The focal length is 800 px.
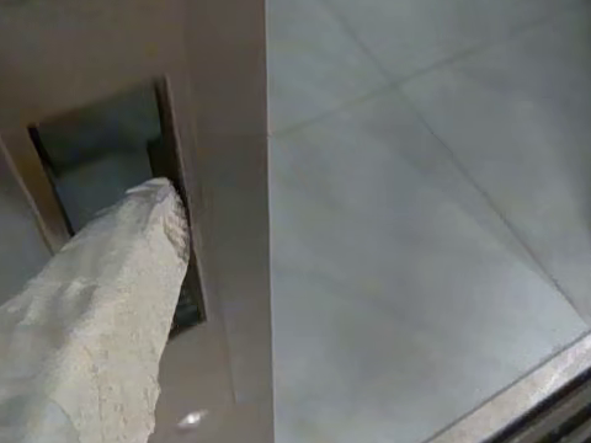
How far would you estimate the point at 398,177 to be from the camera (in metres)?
1.403

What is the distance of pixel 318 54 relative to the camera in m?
1.529

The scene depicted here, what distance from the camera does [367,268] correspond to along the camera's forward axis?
1313mm

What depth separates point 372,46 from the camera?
1.547 metres

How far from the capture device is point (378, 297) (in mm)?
1287

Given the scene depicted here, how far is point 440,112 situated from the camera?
4.849 feet

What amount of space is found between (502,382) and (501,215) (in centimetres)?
30.6

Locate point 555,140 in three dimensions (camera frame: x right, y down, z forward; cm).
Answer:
(48.8, -15.3, 145.6)

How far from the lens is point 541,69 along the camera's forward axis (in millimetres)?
1538

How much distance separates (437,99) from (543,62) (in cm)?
24.7

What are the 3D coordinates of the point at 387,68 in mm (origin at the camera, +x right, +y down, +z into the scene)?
(177, -290, 1522)

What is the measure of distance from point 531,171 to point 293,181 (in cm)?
42.9

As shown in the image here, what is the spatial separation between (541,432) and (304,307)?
41.1cm

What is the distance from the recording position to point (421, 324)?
1265 millimetres

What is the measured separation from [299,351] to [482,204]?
0.417m

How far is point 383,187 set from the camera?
4.563 feet

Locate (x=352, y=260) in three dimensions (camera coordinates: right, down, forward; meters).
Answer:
(0.097, 0.064, 1.319)
